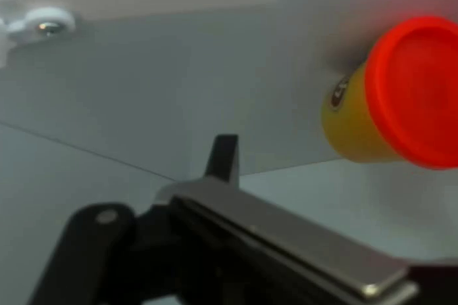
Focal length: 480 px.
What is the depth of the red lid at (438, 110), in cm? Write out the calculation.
True span ~ 5.0 cm
Edge pixels: (418, 18), (451, 167)
Apparent span = sqrt((451 - 418)**2 + (167 - 18)**2) = 153 px
Depth = focal length * true span / apparent span = 480 * 5.0 / 153 = 15.7 cm
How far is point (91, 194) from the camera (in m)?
0.266
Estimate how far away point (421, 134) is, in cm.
15.7
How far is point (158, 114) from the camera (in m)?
0.227
